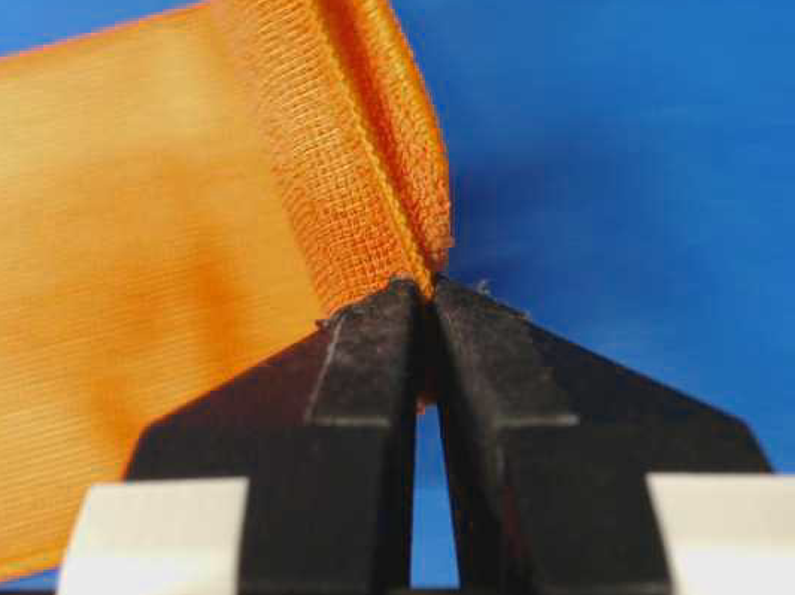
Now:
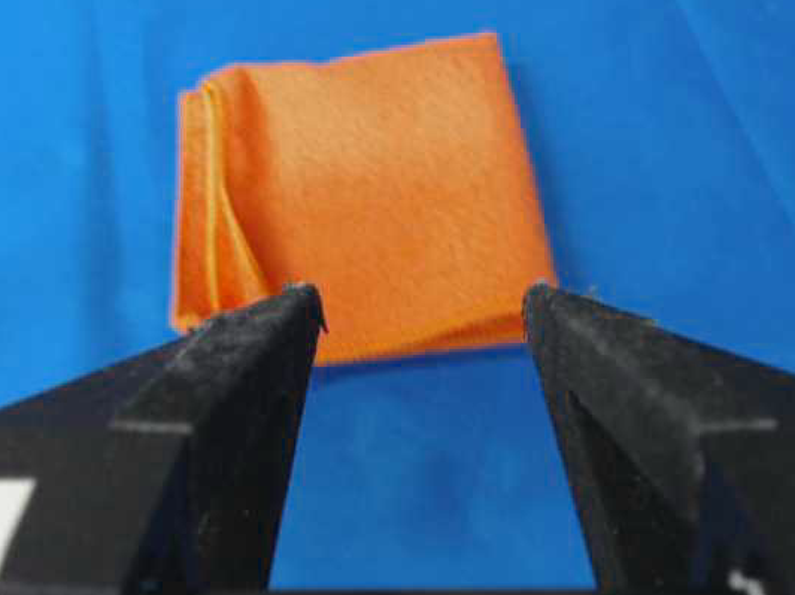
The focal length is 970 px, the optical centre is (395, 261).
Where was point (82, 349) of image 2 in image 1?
out of view
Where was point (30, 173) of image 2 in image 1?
out of view
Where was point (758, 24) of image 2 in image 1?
out of view
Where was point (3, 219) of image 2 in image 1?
out of view
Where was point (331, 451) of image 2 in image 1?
out of view
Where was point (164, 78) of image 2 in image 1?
out of view
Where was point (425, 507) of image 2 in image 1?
out of view
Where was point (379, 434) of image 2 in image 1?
out of view
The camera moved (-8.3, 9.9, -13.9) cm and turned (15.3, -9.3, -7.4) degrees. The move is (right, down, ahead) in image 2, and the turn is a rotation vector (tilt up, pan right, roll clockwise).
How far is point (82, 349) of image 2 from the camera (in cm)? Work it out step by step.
In image 1: out of view, so can't triangulate
Depth ≈ 37.0 cm
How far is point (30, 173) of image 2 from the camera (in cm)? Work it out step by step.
In image 1: out of view, so can't triangulate
Depth ≈ 40.9 cm
